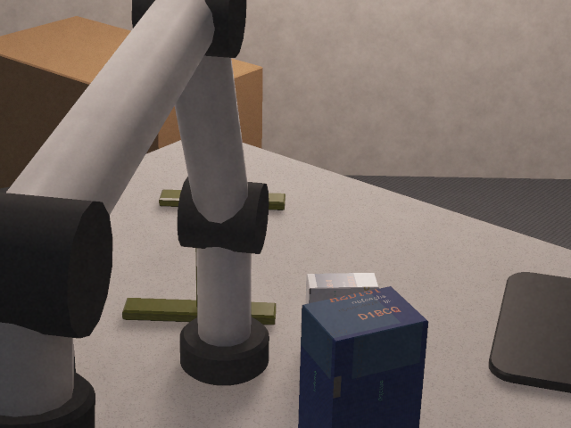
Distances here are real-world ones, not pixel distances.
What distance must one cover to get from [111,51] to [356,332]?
240.2 cm

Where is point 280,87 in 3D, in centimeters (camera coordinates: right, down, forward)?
(-1.6, -42.1, 373.5)

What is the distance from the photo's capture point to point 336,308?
2.963 ft

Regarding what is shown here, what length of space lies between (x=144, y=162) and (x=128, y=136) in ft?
3.058

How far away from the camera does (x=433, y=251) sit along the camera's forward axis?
1330mm

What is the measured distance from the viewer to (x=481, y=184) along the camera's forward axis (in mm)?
3827

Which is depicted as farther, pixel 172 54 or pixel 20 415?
pixel 172 54

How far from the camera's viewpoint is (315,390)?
91.1 cm

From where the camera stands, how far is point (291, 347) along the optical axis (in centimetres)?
113.4

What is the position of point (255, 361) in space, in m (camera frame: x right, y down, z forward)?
(-0.029, 0.141, 1.069)

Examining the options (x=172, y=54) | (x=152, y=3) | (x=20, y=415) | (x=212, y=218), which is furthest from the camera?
(x=212, y=218)

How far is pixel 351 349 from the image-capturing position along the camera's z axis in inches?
34.14

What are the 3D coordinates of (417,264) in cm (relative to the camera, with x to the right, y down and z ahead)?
(15.3, 5.9, 130.0)

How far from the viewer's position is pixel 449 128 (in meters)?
3.798

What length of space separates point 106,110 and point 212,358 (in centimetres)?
46.6

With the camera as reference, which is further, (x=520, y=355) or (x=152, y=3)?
(x=520, y=355)

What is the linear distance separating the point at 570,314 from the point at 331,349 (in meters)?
0.414

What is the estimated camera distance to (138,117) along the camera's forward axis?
649mm

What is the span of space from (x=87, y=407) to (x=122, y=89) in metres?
0.197

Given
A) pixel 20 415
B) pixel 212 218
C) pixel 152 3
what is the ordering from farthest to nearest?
pixel 212 218 > pixel 152 3 > pixel 20 415

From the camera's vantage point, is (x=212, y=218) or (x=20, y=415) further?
(x=212, y=218)

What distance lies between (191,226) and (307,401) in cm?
19.4

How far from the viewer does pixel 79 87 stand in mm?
2927
